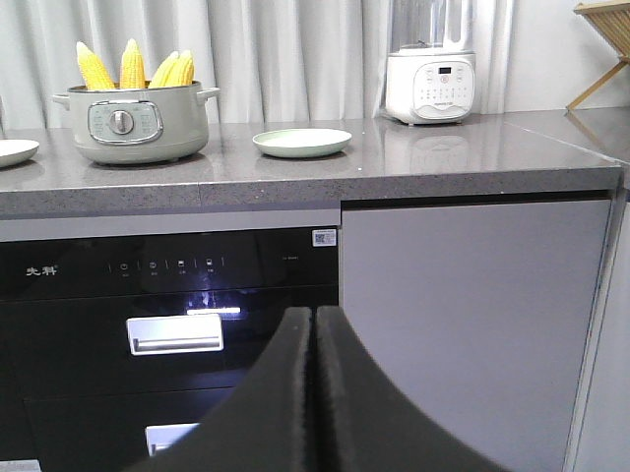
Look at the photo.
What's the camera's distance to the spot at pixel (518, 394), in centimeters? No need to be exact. It's about 96 cm away.
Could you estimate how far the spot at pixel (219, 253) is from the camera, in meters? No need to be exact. Depth: 0.84 m.
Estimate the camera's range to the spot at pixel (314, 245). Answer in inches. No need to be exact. 34 in or so.
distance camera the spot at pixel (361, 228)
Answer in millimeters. Around 830 mm.
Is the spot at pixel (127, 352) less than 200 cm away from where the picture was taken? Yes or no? yes
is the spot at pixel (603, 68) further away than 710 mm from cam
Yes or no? yes
